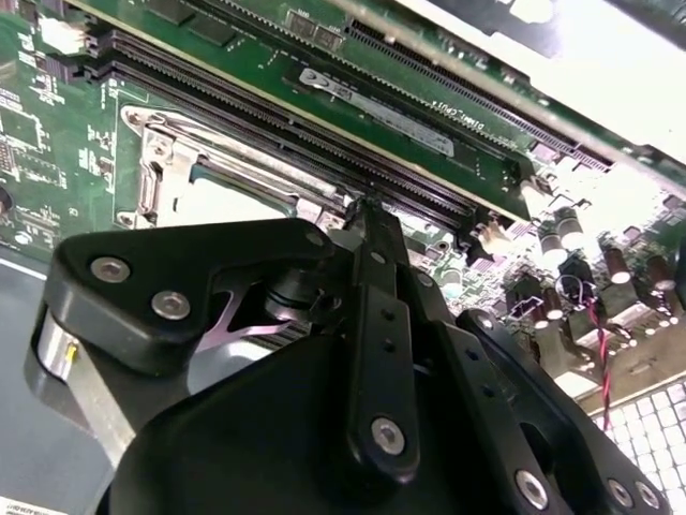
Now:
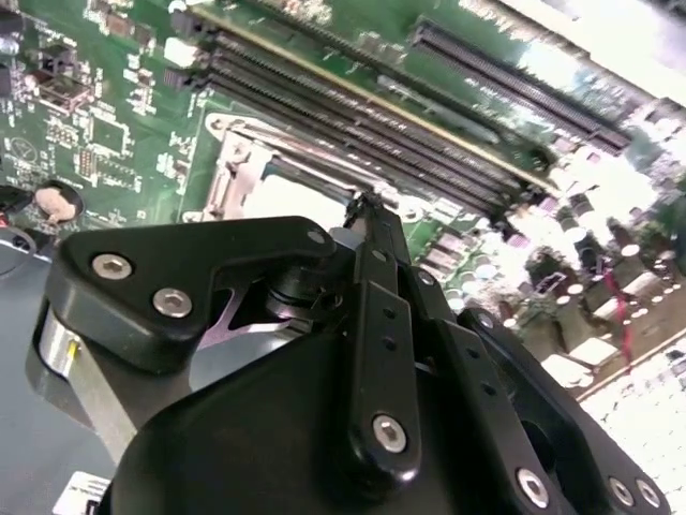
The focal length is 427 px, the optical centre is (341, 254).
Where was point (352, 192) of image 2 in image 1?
[295, 199]
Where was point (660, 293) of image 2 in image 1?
[654, 325]
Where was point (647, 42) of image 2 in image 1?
[611, 67]
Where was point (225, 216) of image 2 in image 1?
[158, 219]
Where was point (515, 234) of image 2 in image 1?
[480, 257]
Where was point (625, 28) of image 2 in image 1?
[576, 45]
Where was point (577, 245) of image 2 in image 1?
[559, 266]
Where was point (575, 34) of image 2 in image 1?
[499, 53]
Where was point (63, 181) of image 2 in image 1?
out of view
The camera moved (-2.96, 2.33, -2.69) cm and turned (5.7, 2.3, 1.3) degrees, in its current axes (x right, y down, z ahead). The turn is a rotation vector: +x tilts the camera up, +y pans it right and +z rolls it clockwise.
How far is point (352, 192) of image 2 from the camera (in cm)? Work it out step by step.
Match in image 1: (295, 199)
Lens distortion: small
With the camera's turn undone = (295, 199) rotated by (-5.7, -2.3, -1.3) degrees = (277, 243)
Parallax in x = 277 - 352 = -75 px
Pixels from centre = 277 - 341 = -64 px
Depth = (focal length * move right - pixels from centre * move ahead) / parallax = (427 * (-2.96) - (-64) * (-2.69)) / (-75) = (-1263.92 - 172.16) / (-75) = -1436.08 / (-75) = 19.1 cm
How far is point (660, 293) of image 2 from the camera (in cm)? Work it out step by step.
Match in image 1: (654, 325)
Lens distortion: small
With the camera's turn undone = (654, 325) rotated by (-5.7, -2.3, -1.3) degrees = (636, 360)
Parallax in y = 360 - 293 = 67 px
Pixels from centre = 360 - 254 = 106 px
Depth = (focal length * move down - pixels from centre * move ahead) / parallax = (427 * 2.33 - 106 * (-2.69)) / 67 = (994.91 - (-285.14)) / 67 = 1280.05 / 67 = 19.1 cm
